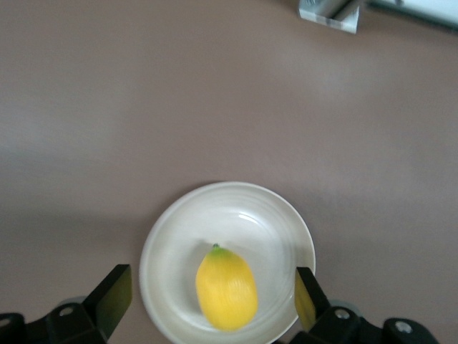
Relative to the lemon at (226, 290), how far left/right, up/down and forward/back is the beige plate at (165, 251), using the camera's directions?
left by 6.8 cm; up by 2.6 cm; forward by 4.3 cm
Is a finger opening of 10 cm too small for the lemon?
no
